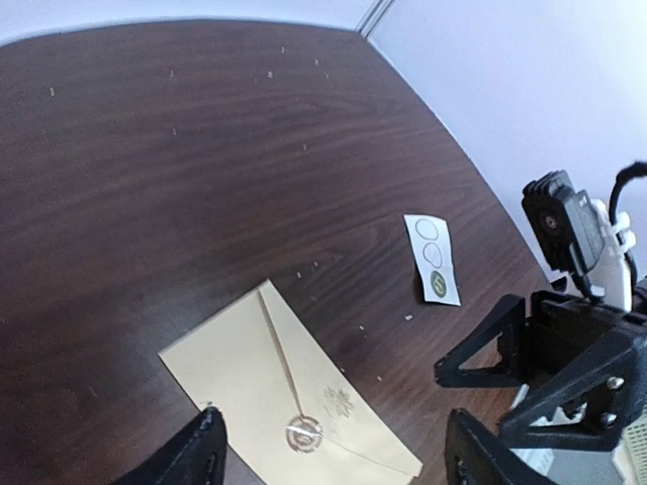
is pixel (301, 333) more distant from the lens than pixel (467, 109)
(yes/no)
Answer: No.
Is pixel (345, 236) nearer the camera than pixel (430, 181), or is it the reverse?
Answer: pixel (345, 236)
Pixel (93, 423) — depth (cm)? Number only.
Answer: 17
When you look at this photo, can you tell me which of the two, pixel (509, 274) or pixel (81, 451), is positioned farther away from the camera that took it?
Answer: pixel (509, 274)
